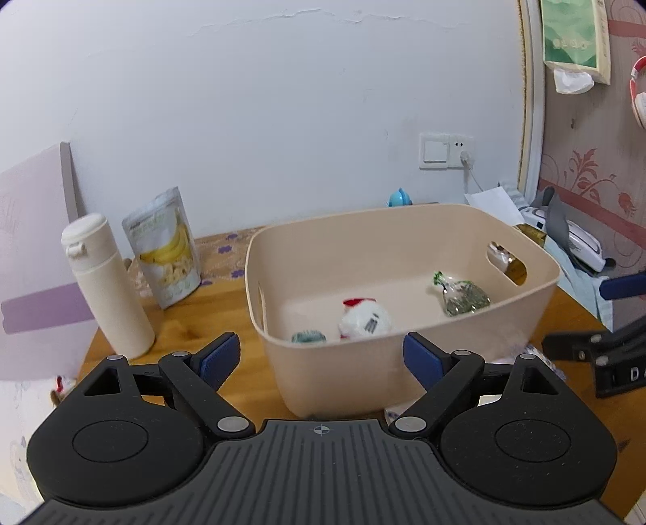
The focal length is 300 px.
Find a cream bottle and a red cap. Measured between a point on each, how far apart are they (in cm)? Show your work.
Cream bottle: at (107, 291), depth ≈ 26.8 cm
Red cap: at (365, 321), depth ≈ 28.7 cm
Offset in the image plane ≈ 27.8 cm
Depth offset = 28.7 - 26.8 = 1.9 cm
Total distance = √(offset in the image plane² + depth offset²) = √(27.8² + 1.9²) = 27.9 cm
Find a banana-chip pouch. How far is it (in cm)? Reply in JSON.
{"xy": [166, 246], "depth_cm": 39.6}
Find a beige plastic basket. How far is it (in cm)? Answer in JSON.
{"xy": [404, 212], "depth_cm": 37.0}
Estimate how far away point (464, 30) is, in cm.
51.3
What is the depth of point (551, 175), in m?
0.666
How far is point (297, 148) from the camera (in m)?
0.586
